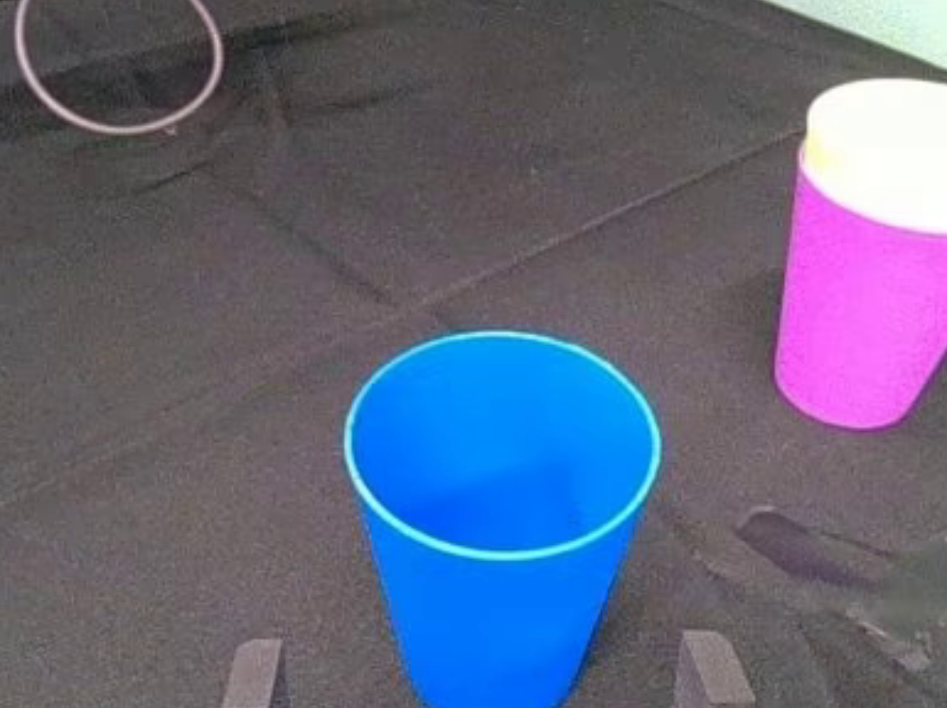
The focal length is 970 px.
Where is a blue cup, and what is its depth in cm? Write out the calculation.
Location: (500, 448)
Opposite edges: (411, 677), (543, 338)
Size in pixels = √((543 − 411)² + (677 − 338)²) = 364 px
Actual size ≈ 8.6 cm
Depth = focal length × actual size / size in pixels = 970 × 8.6 / 364 = 22.9 cm
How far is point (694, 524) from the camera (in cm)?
28.2
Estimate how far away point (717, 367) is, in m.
0.333
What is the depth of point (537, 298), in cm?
36.4
